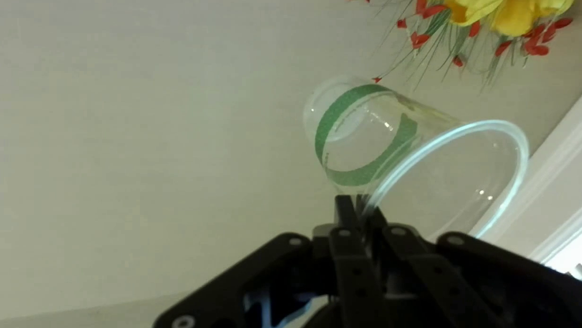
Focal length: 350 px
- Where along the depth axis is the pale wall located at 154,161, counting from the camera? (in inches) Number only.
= 23.2
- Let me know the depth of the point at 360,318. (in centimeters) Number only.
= 7.5
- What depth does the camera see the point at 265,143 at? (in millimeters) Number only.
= 613
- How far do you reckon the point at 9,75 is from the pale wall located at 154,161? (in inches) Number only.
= 8.7
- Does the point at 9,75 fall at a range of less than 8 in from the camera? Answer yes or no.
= No
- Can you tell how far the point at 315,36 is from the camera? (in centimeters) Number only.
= 52.4
